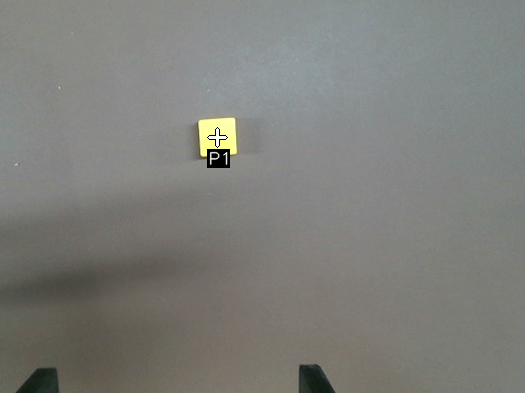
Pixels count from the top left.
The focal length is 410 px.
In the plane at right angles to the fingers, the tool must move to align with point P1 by 3.1 cm right and 13.2 cm up.
